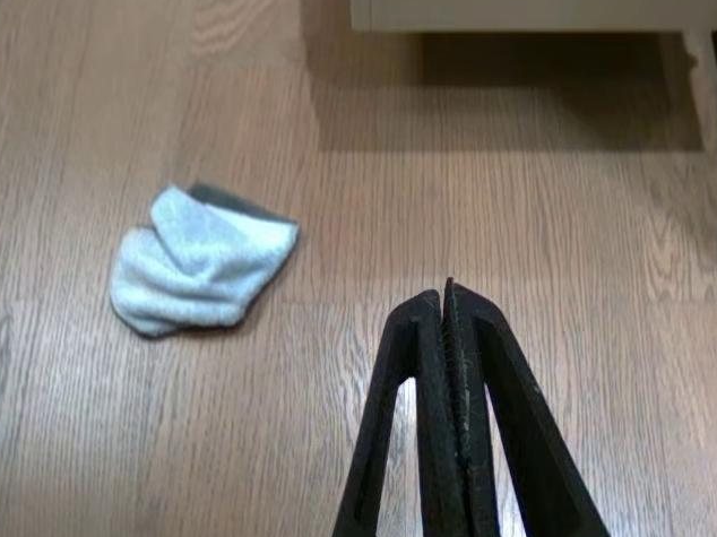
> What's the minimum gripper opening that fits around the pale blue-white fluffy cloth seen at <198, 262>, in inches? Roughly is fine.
5 inches
